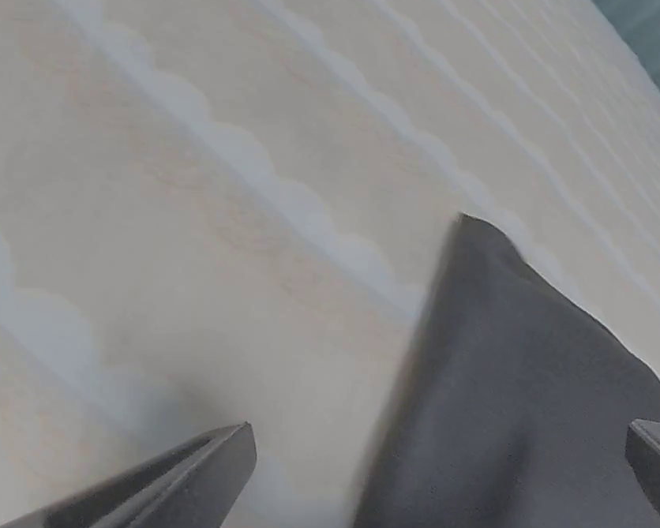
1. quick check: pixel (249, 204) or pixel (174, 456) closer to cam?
The nearer one is pixel (174, 456).
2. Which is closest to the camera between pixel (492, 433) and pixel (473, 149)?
Closer: pixel (492, 433)
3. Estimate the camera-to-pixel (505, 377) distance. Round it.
About 0.13 m.
